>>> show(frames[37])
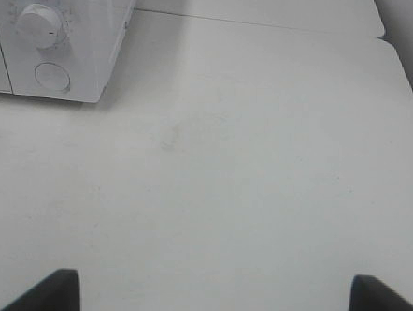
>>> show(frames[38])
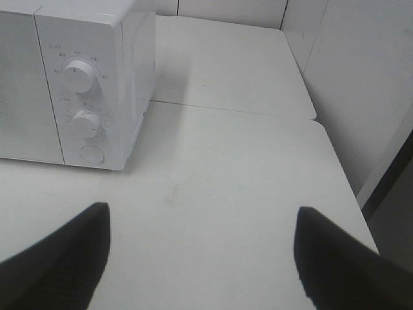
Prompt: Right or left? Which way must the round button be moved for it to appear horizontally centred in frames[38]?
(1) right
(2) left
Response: 1

